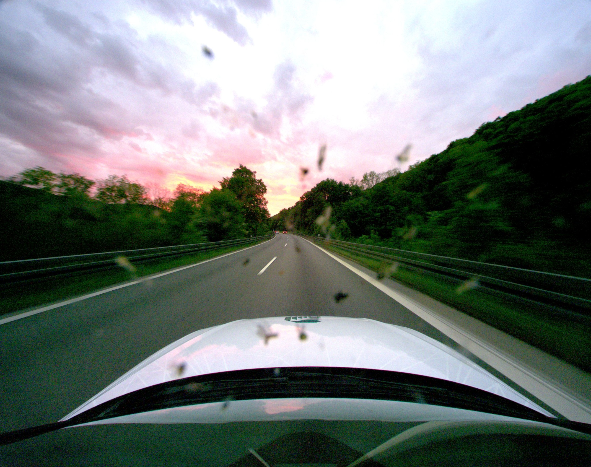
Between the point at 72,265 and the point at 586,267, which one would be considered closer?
the point at 72,265

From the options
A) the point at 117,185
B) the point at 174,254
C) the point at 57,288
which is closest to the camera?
the point at 57,288

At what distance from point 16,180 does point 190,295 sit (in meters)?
72.1

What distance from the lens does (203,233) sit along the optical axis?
24.5m

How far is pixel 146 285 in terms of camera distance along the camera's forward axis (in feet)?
22.5

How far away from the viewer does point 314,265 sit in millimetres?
10780

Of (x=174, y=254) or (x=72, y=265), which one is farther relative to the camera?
(x=174, y=254)

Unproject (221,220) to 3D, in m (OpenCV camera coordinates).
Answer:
(-8.88, -1.30, 25.30)

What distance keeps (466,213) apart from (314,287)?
70.6 ft

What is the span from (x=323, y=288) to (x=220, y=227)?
2198cm

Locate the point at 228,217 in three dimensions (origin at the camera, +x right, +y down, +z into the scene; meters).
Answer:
(-8.56, -1.80, 26.71)

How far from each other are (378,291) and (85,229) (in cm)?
1139

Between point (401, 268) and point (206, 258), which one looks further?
point (206, 258)

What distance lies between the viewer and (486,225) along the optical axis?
672 inches

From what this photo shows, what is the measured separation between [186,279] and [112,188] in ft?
232

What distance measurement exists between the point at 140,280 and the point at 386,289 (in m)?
8.02

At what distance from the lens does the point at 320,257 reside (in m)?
14.3

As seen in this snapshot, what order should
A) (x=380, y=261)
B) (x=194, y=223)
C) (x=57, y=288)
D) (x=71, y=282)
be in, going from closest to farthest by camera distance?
(x=57, y=288) < (x=71, y=282) < (x=380, y=261) < (x=194, y=223)

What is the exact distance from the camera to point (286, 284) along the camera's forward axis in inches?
262

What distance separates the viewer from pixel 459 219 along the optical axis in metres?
22.1

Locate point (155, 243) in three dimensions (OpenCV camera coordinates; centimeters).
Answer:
(-865, 69, 1328)

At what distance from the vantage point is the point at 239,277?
7.87 m

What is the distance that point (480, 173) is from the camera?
21055 mm
